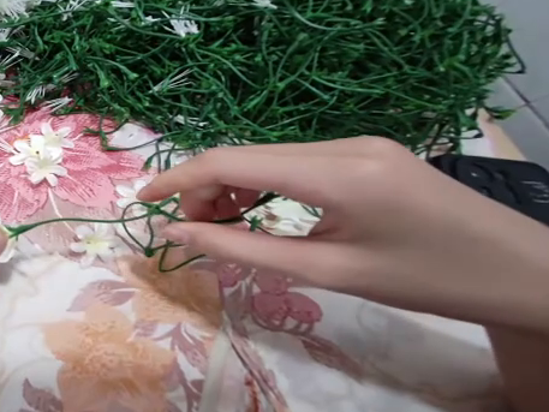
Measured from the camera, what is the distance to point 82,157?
0.241 metres

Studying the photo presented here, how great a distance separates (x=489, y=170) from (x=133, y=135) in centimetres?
24.2

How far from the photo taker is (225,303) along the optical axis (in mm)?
248

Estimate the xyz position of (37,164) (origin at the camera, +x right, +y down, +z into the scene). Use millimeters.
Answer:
(-120, -32, 210)

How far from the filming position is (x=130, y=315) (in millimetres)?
215

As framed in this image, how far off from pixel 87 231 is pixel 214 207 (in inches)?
2.81

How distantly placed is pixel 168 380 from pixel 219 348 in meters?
0.036

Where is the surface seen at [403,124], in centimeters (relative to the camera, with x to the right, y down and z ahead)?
(7.0, -6.8, 33.6)

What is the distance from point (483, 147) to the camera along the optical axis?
0.434 m

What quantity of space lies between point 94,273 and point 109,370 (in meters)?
0.063

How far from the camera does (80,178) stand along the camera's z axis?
0.234 metres

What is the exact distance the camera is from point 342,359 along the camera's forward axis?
0.919 feet

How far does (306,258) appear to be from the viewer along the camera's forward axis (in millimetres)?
162

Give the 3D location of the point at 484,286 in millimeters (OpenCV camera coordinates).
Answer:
(48, 28, 164)

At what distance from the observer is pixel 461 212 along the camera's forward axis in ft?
0.522

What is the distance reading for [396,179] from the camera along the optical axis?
0.154 meters
